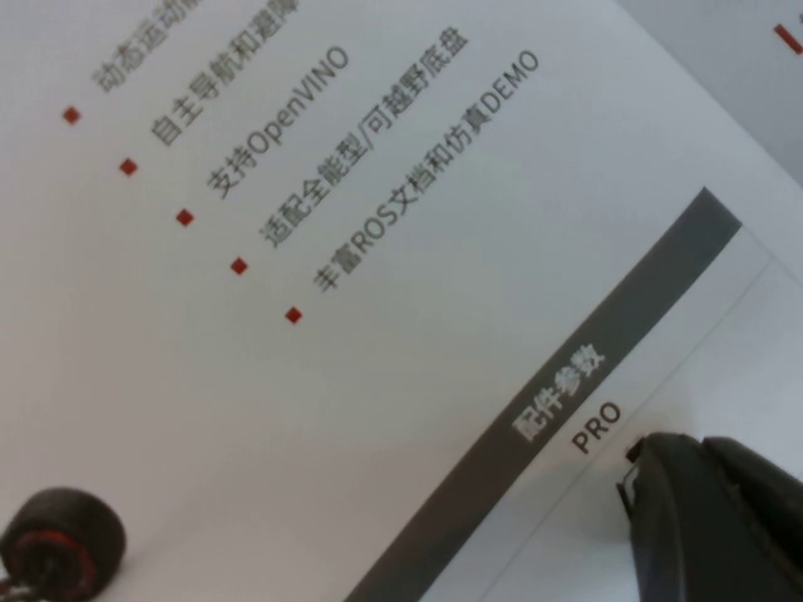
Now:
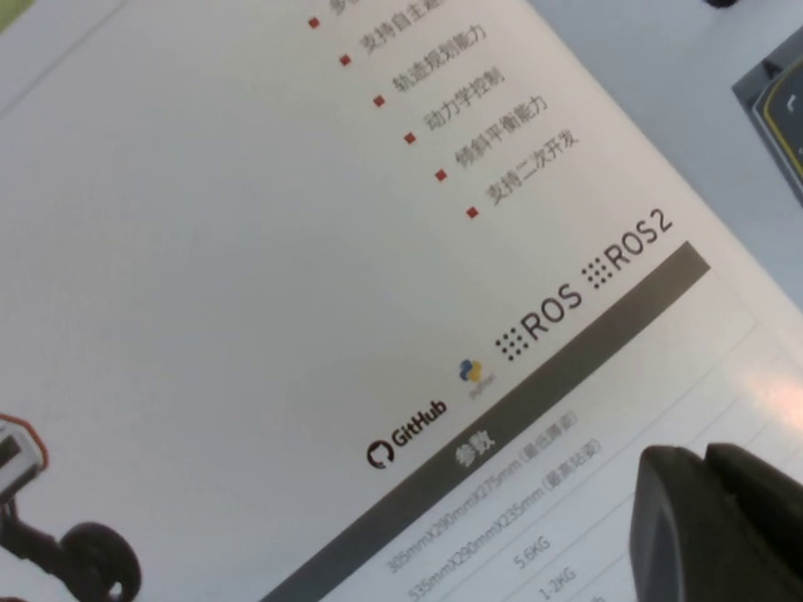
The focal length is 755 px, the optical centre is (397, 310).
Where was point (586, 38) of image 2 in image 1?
out of view
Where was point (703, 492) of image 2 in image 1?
on the gripper
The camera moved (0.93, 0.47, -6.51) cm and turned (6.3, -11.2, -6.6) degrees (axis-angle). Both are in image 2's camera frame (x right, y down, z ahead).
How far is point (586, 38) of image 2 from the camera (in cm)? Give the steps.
Same point in image 1: out of view, so can't triangulate
Estimated depth ≈ 19.6 cm
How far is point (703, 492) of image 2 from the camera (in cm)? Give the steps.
Same point in image 1: it moves with the camera, so can't triangulate
Estimated depth ≈ 9.4 cm
